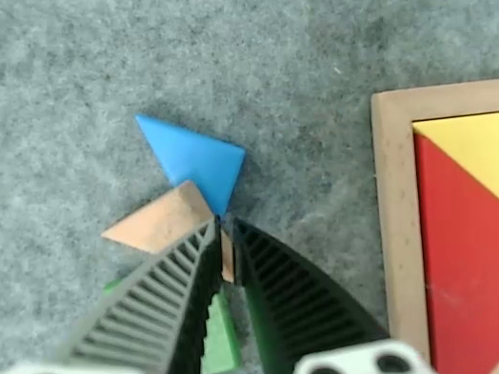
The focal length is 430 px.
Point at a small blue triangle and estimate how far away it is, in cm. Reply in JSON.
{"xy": [193, 156], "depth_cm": 13.1}
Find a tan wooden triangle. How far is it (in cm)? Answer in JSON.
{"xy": [168, 218], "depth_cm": 12.4}
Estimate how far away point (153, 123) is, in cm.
13.0
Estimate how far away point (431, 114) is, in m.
0.13
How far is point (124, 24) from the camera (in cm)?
13.5
